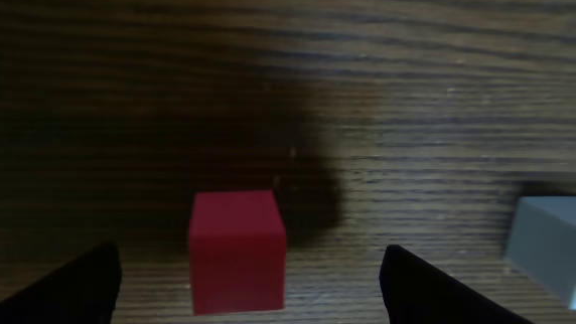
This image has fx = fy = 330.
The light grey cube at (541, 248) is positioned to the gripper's right.
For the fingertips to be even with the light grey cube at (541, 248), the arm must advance 18 millimetres.
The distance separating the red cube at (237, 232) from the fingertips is 18 millimetres.
